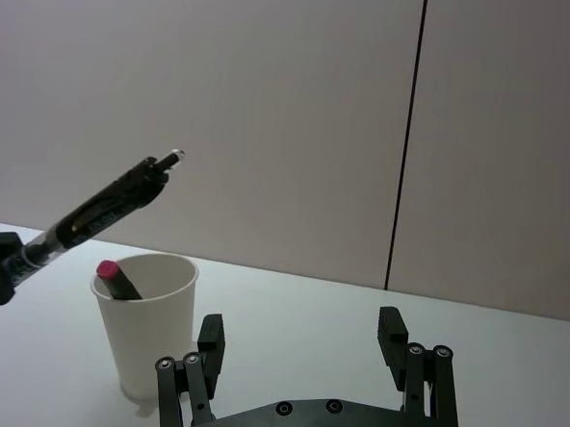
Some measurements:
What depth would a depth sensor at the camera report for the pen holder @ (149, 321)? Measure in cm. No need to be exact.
30 cm
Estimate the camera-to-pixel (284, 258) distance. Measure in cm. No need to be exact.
57 cm
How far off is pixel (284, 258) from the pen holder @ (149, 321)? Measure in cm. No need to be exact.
29 cm
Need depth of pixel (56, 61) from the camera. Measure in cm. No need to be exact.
56 cm
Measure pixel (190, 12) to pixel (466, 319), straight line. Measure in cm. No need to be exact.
52 cm
